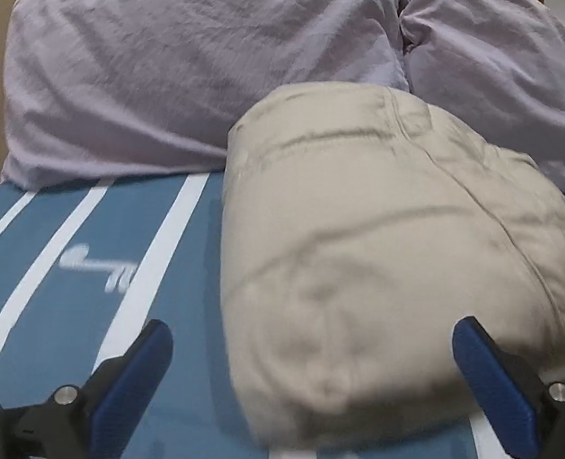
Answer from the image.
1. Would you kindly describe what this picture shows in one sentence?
A bulky beige fabric item sits on a blue bed cover with white stripes, with greyish-purple cushions behind it and two dark gripper fingers in the foreground.
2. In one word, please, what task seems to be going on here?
Folding
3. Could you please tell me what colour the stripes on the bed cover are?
White
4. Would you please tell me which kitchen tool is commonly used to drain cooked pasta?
A colander
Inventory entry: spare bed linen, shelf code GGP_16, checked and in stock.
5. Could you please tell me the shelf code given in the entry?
GGP_16
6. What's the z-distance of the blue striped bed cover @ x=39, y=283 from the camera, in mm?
268
